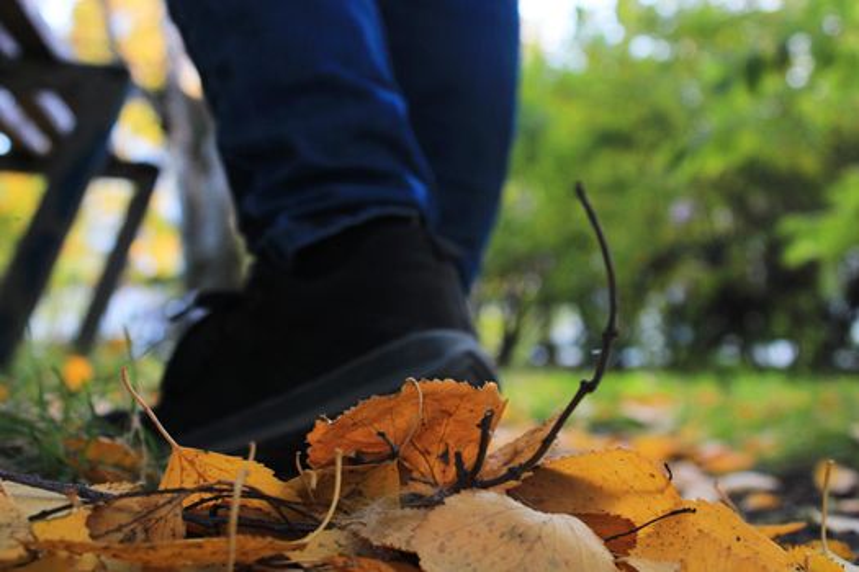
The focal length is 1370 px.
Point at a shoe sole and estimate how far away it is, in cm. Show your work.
Position in the image: (346, 393)
Edge pixels: (188, 445), (476, 344)
Size in pixels = √((476 - 188)² + (445 - 344)²) = 305 px
True size ≈ 18.2 cm
Depth = focal length × true size / size in pixels = 1370 × 18.2 / 305 = 81.8 cm
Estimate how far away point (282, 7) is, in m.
0.85
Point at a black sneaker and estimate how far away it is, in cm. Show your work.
Position in the image: (319, 340)
Edge pixels: (159, 415), (457, 278)
Size in pixels = √((457 - 159)² + (415 - 278)²) = 328 px
True size ≈ 20.3 cm
Depth = focal length × true size / size in pixels = 1370 × 20.3 / 328 = 84.8 cm
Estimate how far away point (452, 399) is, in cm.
63.0
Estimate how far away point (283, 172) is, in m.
0.86
